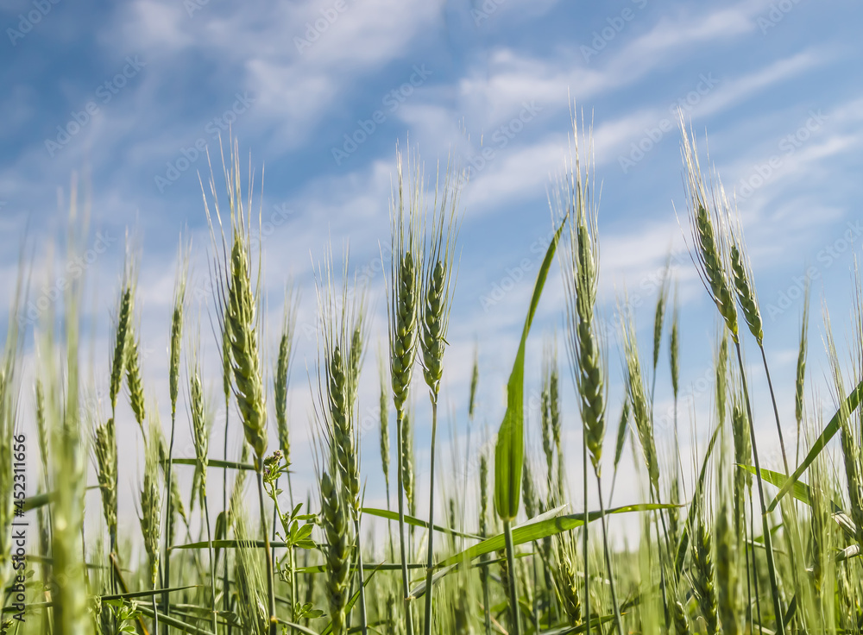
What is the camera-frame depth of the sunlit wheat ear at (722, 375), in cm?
37.9
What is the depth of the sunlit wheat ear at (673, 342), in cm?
66.5
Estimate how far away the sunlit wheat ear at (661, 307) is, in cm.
68.4
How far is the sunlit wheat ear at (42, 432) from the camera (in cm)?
50.0
